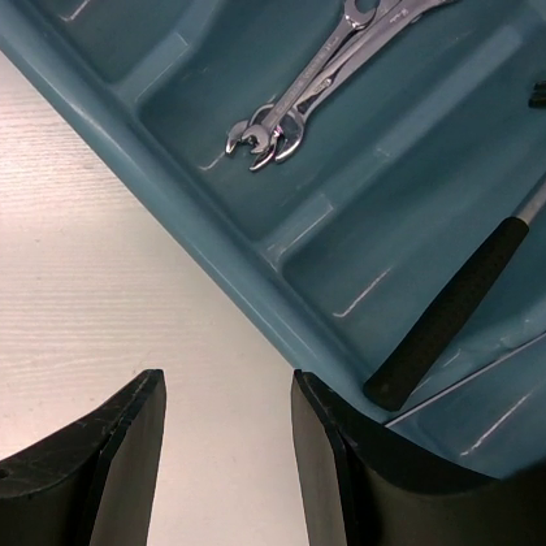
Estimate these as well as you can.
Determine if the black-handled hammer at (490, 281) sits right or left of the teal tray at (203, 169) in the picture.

right

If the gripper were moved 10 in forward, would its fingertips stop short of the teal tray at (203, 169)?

no

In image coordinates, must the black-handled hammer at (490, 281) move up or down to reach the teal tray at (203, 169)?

up

